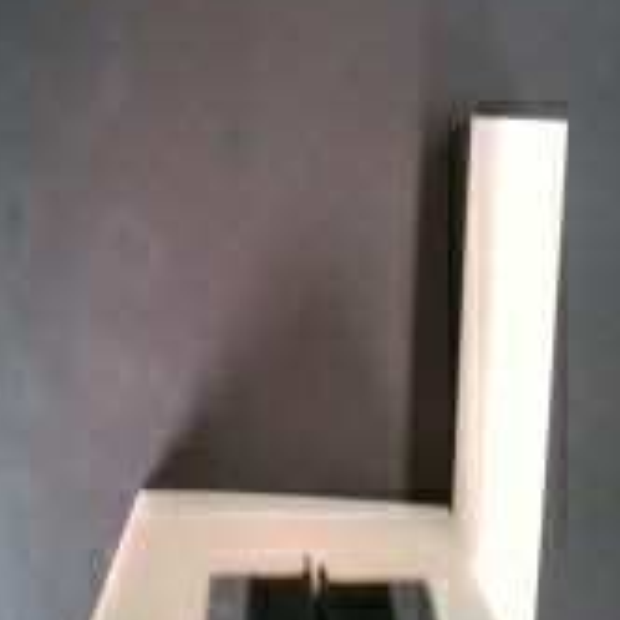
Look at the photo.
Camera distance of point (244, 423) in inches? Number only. 8.8
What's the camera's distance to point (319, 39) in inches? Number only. 8.3
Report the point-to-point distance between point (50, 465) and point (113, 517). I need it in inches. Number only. 1.0
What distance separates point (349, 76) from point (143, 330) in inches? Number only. 3.6
